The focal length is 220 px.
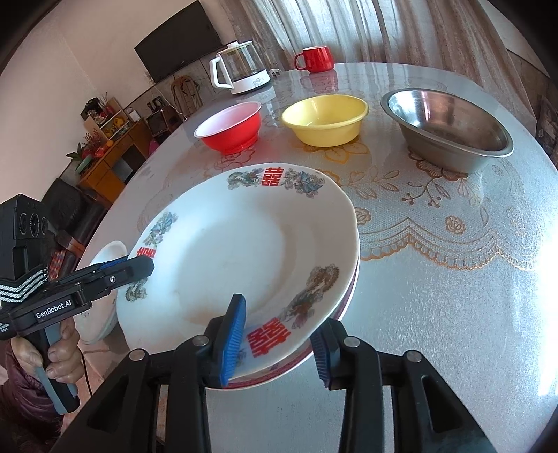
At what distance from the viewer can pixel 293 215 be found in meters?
0.171

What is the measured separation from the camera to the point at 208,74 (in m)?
1.581

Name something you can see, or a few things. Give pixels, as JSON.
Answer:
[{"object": "red mug", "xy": [314, 59]}, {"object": "round table", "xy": [453, 313]}, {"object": "pink-rimmed plate", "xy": [345, 299]}, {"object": "glass kettle", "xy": [241, 68]}, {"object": "steel bowl", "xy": [450, 128]}, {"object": "red bowl", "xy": [230, 127]}]

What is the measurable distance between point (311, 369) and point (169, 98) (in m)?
2.752

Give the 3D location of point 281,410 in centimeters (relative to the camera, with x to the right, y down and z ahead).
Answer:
(0.5, 11.4, 11.3)

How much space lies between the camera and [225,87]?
1.679 ft

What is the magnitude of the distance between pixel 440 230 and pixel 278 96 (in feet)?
1.516

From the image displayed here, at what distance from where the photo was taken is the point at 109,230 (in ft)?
1.138

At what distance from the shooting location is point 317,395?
0.369 ft

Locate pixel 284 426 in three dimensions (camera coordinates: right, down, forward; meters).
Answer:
(0.007, 0.124, 0.105)

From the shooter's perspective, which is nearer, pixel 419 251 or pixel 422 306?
pixel 422 306

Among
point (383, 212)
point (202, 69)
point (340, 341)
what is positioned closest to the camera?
point (340, 341)

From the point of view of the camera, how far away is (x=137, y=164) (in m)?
2.465

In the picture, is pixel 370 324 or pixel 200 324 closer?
pixel 370 324

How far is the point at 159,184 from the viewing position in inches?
13.94

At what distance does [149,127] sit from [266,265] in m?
3.053

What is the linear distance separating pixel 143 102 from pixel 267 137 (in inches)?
111.91

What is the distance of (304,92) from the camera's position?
401 mm
